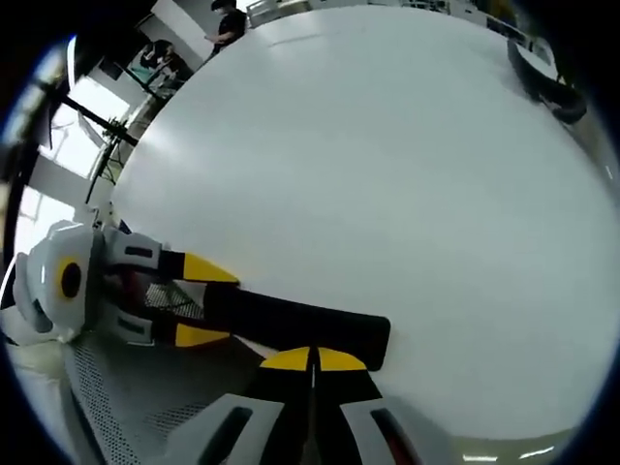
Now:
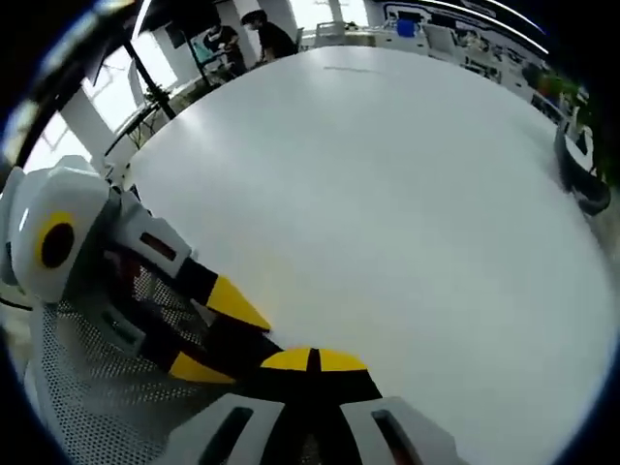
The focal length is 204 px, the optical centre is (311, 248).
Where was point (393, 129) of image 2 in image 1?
[331, 82]
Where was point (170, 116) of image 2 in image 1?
[133, 143]
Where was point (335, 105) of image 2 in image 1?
[275, 78]
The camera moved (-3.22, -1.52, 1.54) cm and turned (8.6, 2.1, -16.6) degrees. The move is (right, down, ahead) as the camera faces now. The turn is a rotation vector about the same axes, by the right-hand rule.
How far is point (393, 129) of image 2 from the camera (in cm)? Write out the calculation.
In image 1: (331, 82)
Lens distortion: too large to triangulate
Depth by eye ≈ 22.0 cm
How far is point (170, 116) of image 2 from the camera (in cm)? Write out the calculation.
In image 1: (133, 143)
Lens distortion: too large to triangulate
Depth by eye ≈ 53.1 cm
